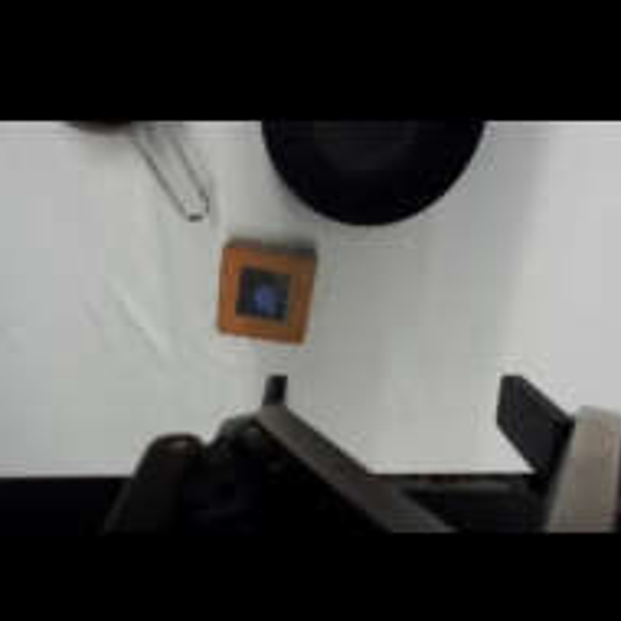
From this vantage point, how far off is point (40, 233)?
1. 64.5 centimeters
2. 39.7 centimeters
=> 2
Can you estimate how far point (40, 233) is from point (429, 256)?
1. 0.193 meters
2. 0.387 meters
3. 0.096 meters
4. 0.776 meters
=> 2
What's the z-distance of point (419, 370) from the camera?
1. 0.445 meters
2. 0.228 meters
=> 1
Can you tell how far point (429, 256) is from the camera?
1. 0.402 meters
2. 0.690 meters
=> 1
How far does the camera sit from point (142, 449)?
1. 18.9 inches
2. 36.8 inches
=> 1
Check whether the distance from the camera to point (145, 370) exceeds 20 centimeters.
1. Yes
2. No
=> 1
